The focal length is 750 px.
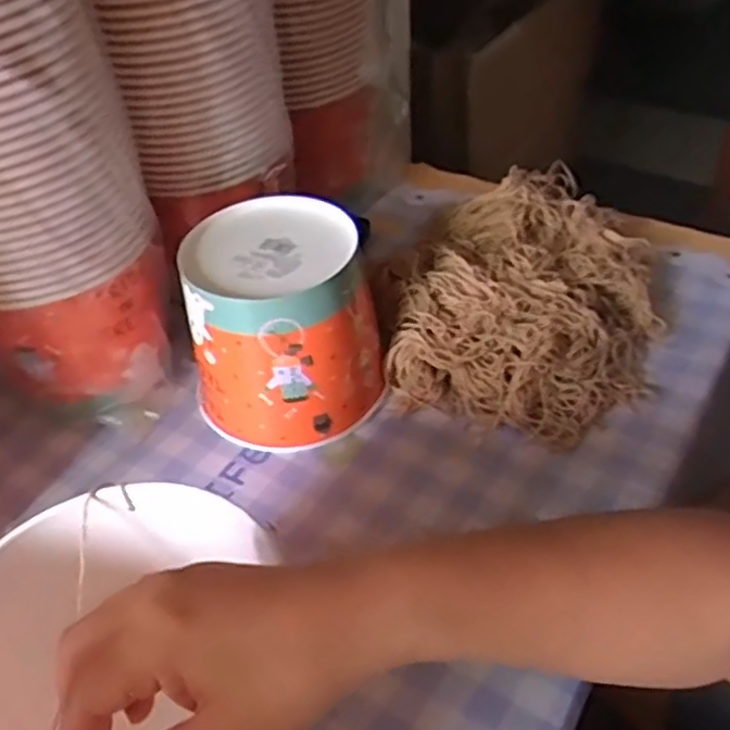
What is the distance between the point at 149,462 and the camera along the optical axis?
585mm

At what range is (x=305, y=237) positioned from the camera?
1.882 feet

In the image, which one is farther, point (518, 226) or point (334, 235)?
point (518, 226)

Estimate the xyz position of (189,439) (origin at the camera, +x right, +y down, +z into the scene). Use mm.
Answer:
(-142, 61, 603)

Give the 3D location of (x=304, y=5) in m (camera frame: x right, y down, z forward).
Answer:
(-0.057, -0.334, 0.724)

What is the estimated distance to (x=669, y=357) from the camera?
0.647m

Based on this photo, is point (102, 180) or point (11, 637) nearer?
point (11, 637)

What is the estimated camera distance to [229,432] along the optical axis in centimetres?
59.5

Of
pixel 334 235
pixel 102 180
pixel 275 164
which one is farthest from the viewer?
pixel 275 164

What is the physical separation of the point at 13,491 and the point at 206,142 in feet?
1.022

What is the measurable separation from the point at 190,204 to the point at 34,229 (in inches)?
6.53

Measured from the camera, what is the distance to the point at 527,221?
0.715 m

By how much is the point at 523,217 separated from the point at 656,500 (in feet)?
0.976

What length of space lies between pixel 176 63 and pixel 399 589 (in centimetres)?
44.2

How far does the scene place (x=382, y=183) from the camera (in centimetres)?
84.8

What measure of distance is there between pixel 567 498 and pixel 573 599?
25.1 cm

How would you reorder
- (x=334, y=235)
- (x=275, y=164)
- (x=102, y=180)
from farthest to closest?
(x=275, y=164)
(x=334, y=235)
(x=102, y=180)

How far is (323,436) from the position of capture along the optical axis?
1.916 feet

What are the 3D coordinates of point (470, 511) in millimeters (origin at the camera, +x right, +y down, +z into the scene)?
(76, 105, 534)

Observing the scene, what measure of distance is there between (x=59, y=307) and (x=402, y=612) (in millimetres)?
379

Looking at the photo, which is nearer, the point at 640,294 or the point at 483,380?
the point at 483,380

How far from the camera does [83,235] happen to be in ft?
1.678

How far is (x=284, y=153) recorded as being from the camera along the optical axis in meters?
0.648
